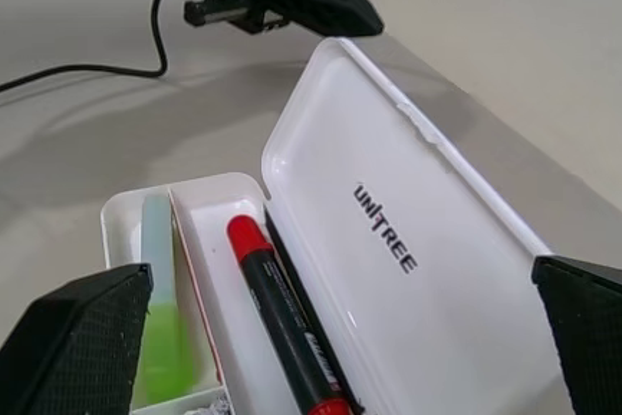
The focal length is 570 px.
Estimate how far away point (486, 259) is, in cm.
18.7
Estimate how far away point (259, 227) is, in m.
0.295
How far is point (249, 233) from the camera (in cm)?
28.5
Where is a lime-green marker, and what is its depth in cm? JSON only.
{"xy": [168, 365], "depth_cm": 22.8}
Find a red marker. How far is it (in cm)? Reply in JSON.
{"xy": [315, 386], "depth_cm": 22.1}
